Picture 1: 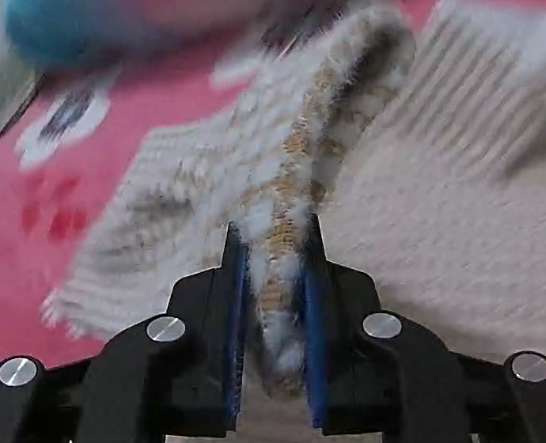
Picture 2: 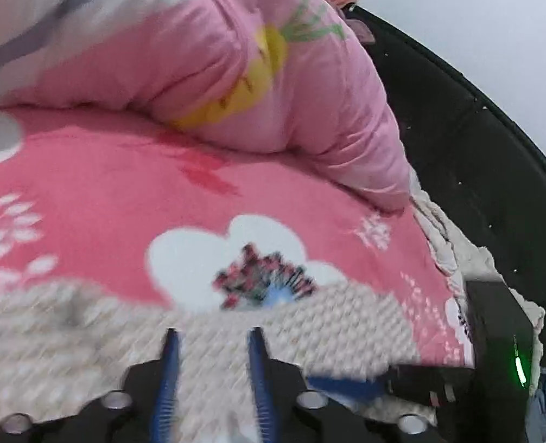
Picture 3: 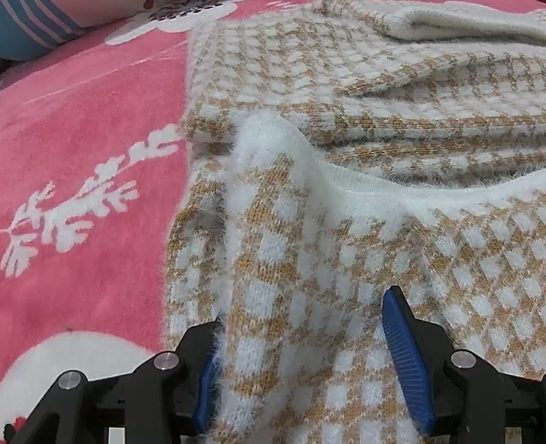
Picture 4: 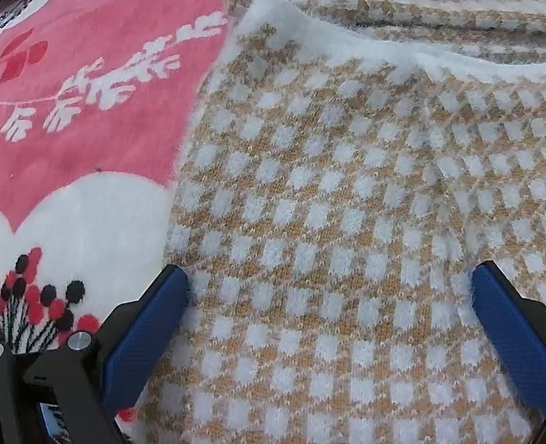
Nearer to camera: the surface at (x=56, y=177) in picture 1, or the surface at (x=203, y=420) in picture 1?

The surface at (x=203, y=420) in picture 1

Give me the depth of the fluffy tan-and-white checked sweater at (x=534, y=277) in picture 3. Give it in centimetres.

About 8.8 centimetres

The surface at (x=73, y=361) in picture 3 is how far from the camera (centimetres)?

About 11.1 centimetres

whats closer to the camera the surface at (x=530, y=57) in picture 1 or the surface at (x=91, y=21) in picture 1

The surface at (x=530, y=57) in picture 1

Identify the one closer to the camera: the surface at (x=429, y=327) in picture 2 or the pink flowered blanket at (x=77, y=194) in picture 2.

The pink flowered blanket at (x=77, y=194) in picture 2

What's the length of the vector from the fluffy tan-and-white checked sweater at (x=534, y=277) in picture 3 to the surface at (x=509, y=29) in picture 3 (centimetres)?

About 16.2 centimetres

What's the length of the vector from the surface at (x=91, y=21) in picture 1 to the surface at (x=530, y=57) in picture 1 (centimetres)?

About 60.4 centimetres

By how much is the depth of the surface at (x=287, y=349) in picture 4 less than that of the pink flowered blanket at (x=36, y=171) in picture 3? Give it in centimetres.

9.0 centimetres

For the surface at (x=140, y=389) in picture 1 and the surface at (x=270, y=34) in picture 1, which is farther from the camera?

The surface at (x=270, y=34) in picture 1

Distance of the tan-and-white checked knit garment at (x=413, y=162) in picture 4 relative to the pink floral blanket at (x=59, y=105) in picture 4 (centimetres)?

About 21.3 centimetres

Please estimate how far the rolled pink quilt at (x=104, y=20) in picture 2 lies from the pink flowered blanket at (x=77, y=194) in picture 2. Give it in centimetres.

About 16.9 centimetres

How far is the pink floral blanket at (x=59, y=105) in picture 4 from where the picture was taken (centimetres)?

About 19.0 centimetres

